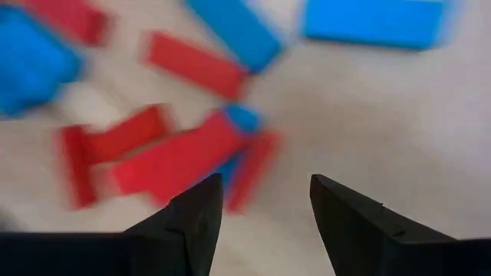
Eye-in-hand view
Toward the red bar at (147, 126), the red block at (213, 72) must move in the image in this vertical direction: down.
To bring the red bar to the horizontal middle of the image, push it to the right.
